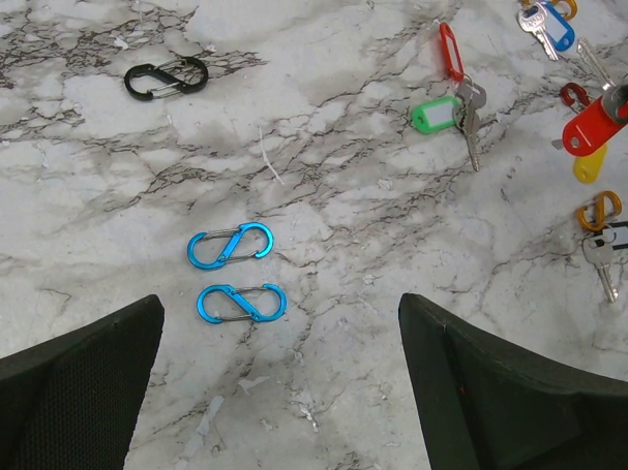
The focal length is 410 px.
Query: What's the along-axis gap between the gripper tips and the red tag near [592, 128] (cm)? Number only.
Result: 11.1
Query: Verify: TCP axis passes within 2.7 centimetres of the small blue metal S-shaped clip near [236, 235].
Result: no
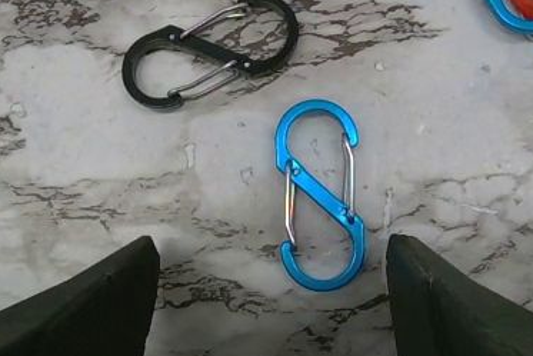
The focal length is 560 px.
Query: What's the along-axis gap between the gripper tips and the black clip near [172, 36] (cm)? Number only.
Result: 5.0
Query: Verify: TCP axis passes within 2 centimetres of the black clip near [172, 36].
Result: no
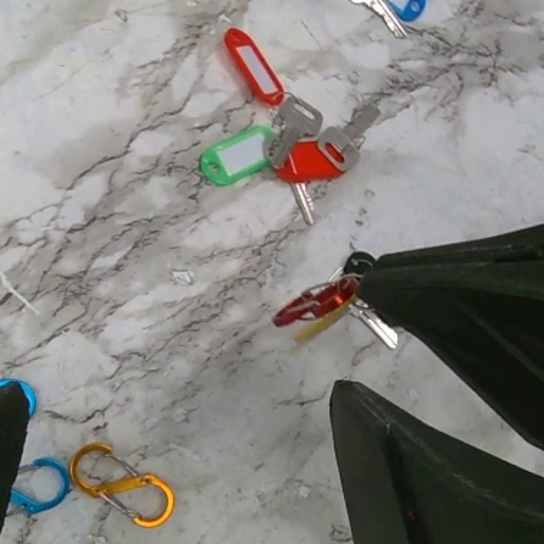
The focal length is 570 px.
Query: What's the along-axis gap between the gripper tips and the orange S-clip (cm)? Number only.
Result: 2.9
Query: Verify: TCP axis passes within 2 centimetres of the green tag.
Result: no
